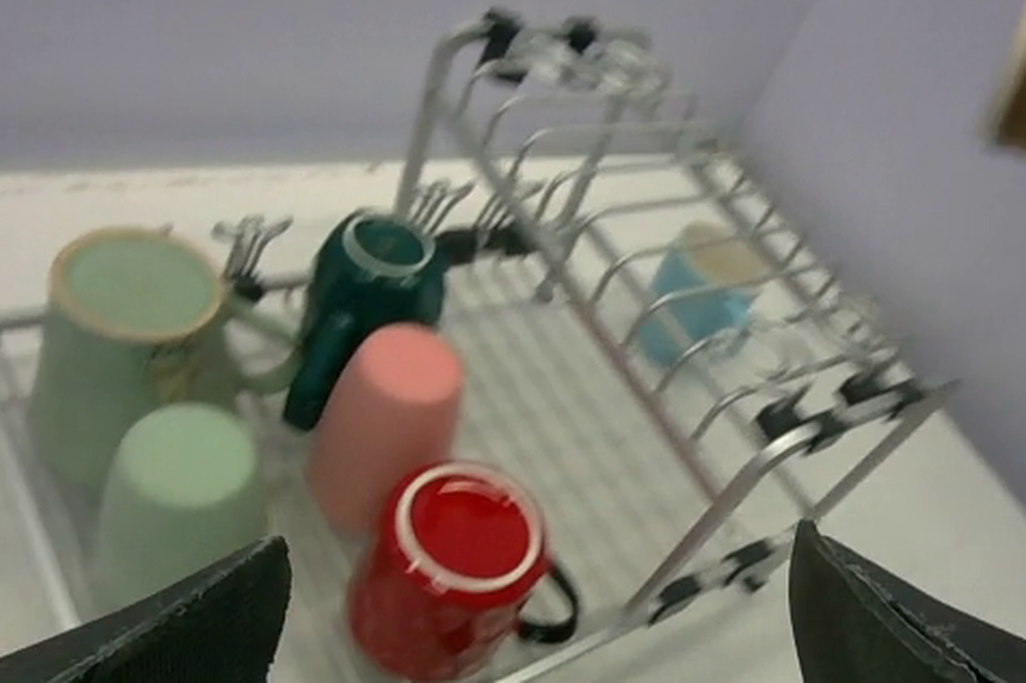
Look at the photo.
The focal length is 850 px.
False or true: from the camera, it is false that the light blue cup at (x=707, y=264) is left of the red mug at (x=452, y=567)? True.
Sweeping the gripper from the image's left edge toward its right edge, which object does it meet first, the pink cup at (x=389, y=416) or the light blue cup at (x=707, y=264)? The pink cup.
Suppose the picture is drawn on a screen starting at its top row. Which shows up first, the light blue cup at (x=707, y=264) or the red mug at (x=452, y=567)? The light blue cup.
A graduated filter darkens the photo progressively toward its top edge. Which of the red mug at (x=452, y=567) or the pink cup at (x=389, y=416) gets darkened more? The pink cup.
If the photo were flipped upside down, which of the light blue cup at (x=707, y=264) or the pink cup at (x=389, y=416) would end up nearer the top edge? The pink cup.
